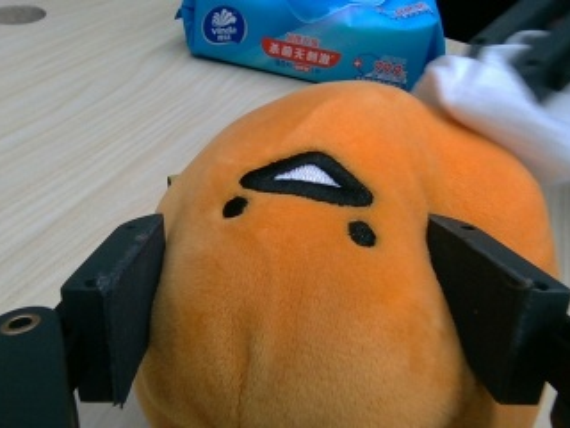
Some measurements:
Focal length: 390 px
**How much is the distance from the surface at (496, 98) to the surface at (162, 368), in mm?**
Around 119 mm.

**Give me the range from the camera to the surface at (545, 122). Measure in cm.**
Around 12.5 cm.

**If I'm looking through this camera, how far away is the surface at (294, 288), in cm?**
Around 7.6 cm.

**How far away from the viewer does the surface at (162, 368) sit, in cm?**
Around 7.8 cm.

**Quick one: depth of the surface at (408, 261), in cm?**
Around 8.5 cm.

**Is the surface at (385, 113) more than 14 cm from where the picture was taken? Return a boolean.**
False

